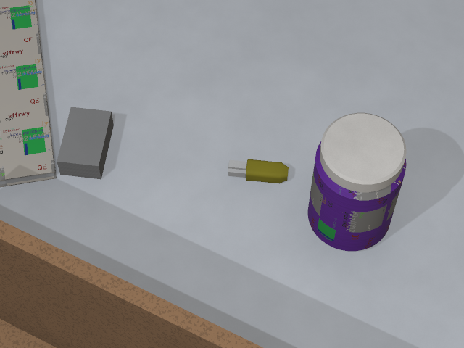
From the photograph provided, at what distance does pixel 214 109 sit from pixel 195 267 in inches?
6.04

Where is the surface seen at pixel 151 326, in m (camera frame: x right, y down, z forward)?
(-0.049, 0.093, 0.610)

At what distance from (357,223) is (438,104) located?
17.8 cm

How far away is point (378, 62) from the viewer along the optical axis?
899mm

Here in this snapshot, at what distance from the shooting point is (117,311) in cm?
61.7

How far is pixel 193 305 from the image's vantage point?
30.55 inches

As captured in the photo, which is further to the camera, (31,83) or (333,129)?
(31,83)

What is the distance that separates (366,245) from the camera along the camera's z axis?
2.591 ft

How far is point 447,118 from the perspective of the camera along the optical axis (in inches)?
34.17

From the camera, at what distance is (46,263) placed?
610mm

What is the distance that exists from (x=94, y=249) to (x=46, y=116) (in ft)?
0.43

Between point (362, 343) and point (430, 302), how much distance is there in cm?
6.5

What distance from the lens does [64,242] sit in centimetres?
80.4

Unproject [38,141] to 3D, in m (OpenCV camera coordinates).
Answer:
(-0.163, -0.028, 0.841)

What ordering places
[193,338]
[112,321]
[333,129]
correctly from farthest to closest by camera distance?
[333,129] → [112,321] → [193,338]

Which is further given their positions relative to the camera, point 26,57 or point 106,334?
point 26,57

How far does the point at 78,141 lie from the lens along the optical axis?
0.83 meters

